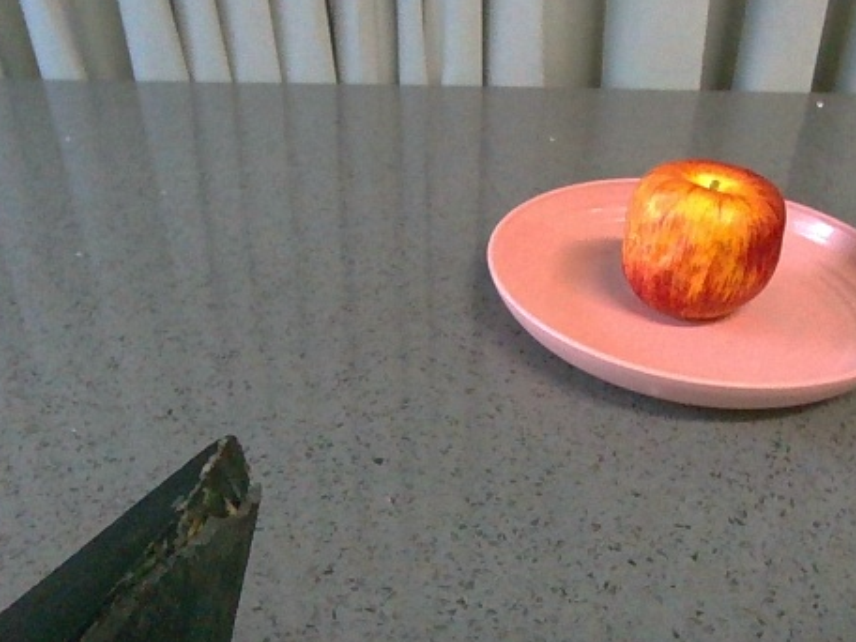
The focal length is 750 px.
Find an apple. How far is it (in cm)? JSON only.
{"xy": [704, 220], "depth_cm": 30.7}
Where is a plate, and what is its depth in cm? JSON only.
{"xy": [834, 320], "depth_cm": 34.6}
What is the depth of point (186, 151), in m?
0.55
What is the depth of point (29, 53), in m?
0.73
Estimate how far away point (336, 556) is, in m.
0.23
